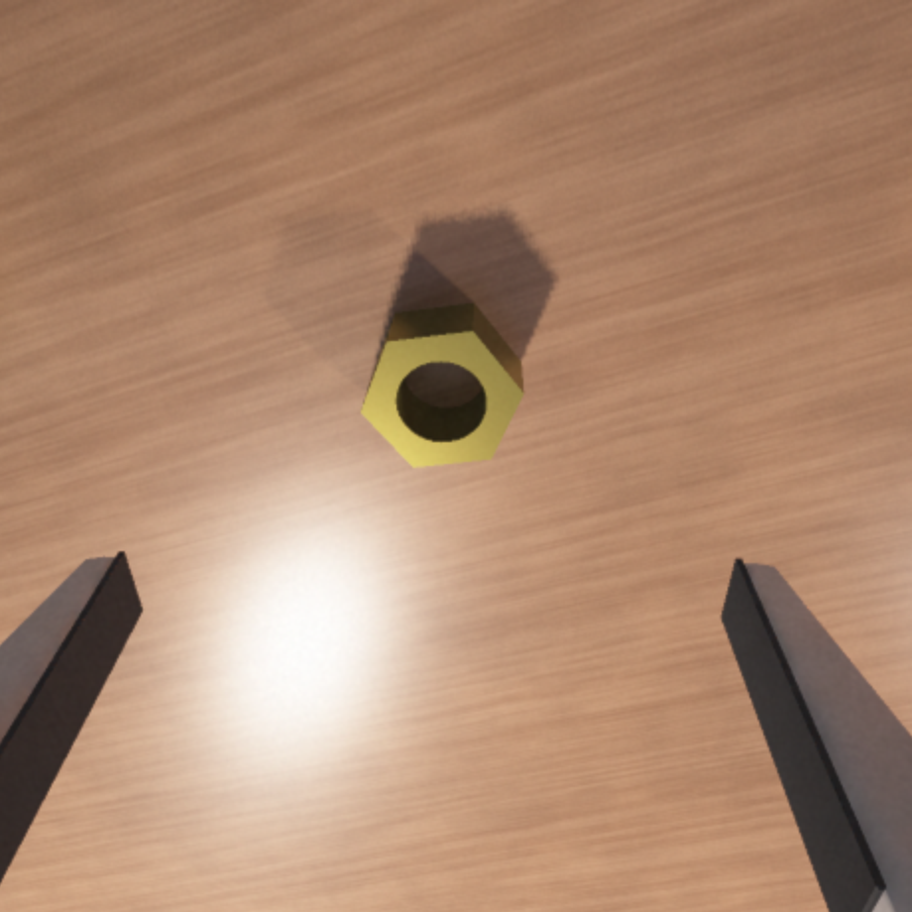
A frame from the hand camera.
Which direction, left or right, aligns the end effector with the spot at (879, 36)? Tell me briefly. Right, judging by the image.
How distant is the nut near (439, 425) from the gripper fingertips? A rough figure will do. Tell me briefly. 13 cm in a straight line.
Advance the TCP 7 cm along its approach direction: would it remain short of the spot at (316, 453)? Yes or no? Yes
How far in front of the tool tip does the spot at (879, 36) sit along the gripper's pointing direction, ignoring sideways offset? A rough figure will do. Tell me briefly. 13 cm forward.
